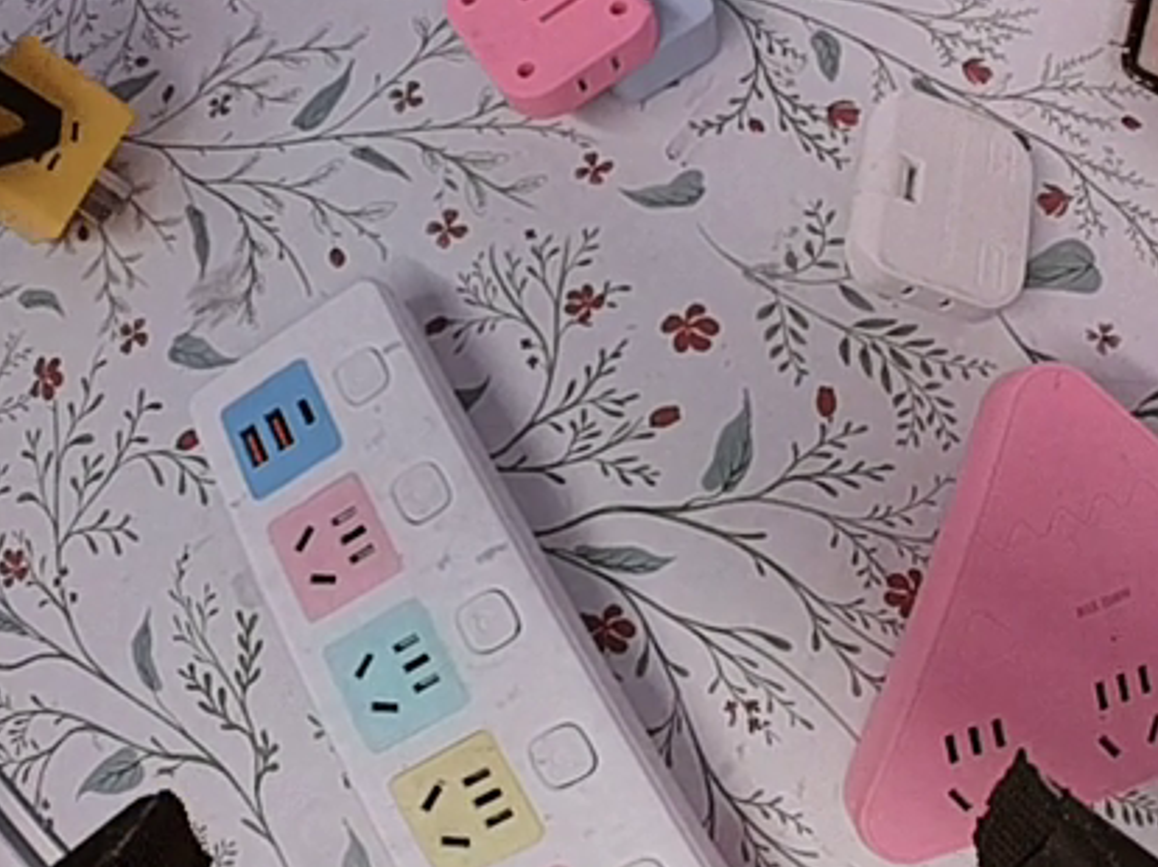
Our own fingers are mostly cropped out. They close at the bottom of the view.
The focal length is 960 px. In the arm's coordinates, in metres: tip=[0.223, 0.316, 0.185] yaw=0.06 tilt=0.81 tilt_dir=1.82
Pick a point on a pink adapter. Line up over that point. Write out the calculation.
Pink adapter: at (1109, 625)
Spot straight below the gripper: (713, 756)
Offset right in the picture ≈ 0.105 m
Offset up in the picture ≈ 0.026 m
Picture right, in the arm's axes = (cos(yaw), sin(yaw)) = (cos(0.06), sin(0.06)) = (0.998, 0.060)
Picture up, in the arm's axes = (-sin(yaw), cos(yaw)) = (-0.060, 0.998)
Move = offset right × picture right + offset up × picture up = 0.105 × (0.998, 0.060) + 0.026 × (-0.060, 0.998) = (0.103, 0.032) m
Target = tip + move = (0.223, 0.316) + (0.103, 0.032) = (0.326, 0.348) m
Distance to move = √(0.103² + 0.032²) = 0.108 m
Lined up to begin with (within 0.02 m)? 0.108 ≥ 0.02, so no
